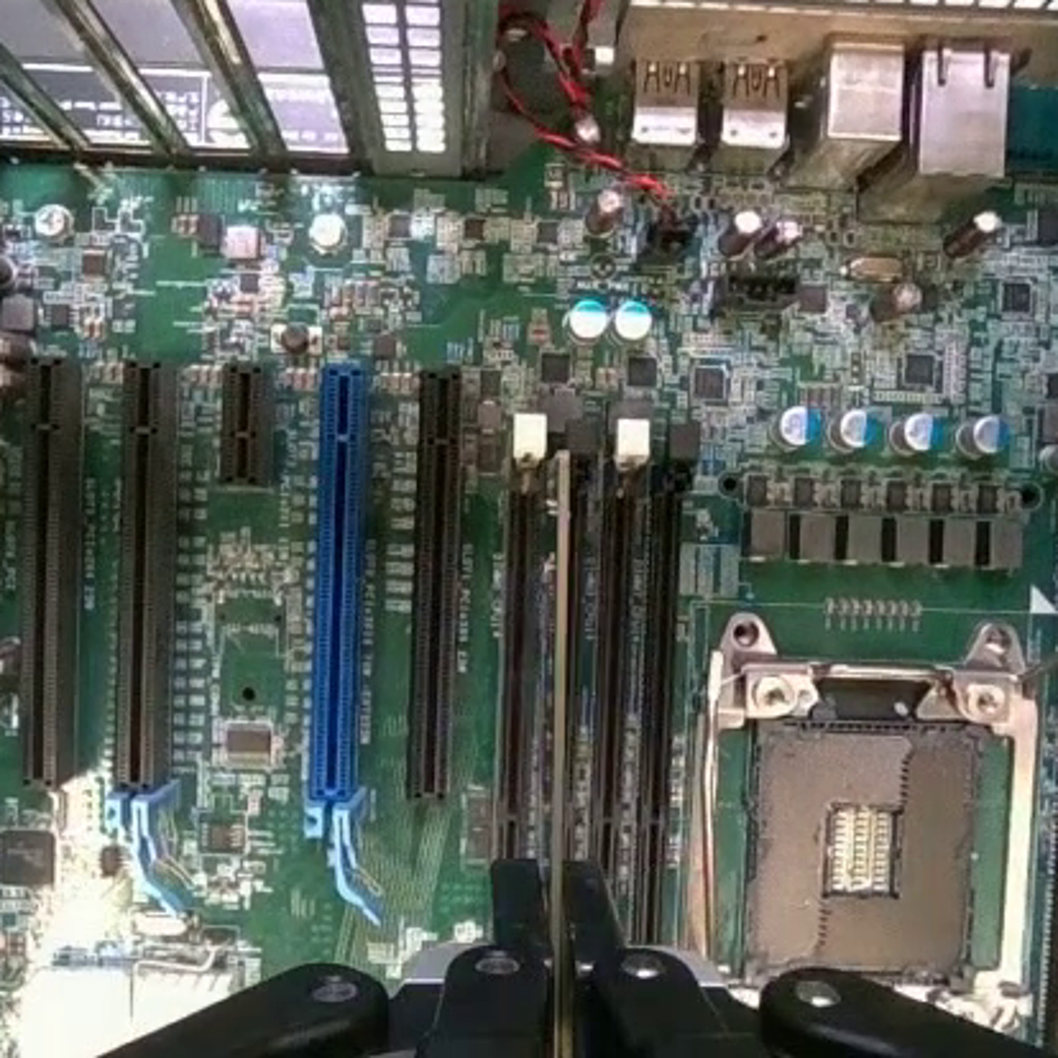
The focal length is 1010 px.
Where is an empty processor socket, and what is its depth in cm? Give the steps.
Pixel: (870, 826)
Endpoints: (756, 848), (970, 853)
Apparent span = √((970 - 756)² + (853 - 848)²) = 214 px
Actual span ≈ 4.8 cm
Depth = focal length × actual span / apparent span = 1010 × 4.8 / 214 = 22.7 cm
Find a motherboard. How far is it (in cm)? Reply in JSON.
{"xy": [269, 724], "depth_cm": 21.8}
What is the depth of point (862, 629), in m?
0.219
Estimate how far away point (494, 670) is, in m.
0.218
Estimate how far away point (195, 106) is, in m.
0.215
